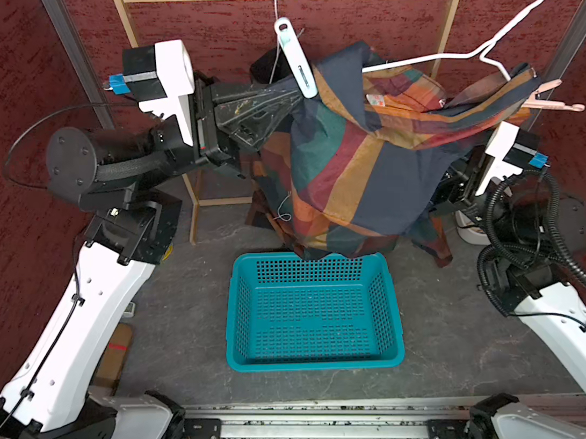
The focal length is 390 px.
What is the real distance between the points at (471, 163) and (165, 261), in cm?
79.3
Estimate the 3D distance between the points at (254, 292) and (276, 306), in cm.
6.5
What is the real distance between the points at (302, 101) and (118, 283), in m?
0.259
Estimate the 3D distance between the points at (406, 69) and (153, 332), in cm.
79.3
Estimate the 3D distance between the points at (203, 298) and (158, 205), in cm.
60.5
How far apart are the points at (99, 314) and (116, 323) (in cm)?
3.5
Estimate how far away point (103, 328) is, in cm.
40.1
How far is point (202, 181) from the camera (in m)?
1.161
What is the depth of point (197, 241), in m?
1.048
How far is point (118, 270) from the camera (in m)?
0.397
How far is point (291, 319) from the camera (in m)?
0.910
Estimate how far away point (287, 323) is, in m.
0.907
